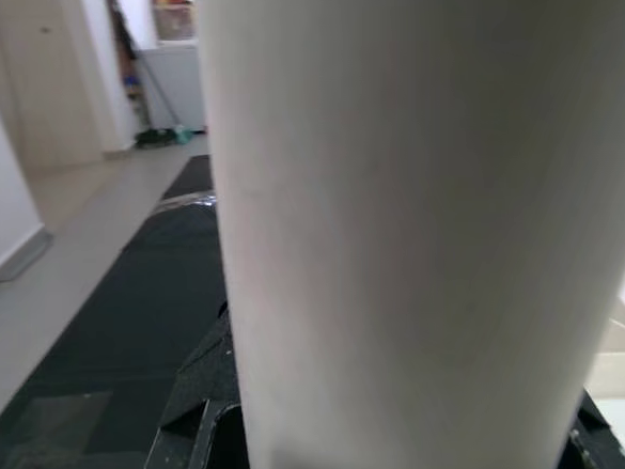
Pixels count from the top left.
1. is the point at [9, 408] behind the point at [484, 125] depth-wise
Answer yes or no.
yes
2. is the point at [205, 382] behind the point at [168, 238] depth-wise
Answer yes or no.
no
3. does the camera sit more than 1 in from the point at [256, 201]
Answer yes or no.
yes
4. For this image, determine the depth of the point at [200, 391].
approximately 2.6 in
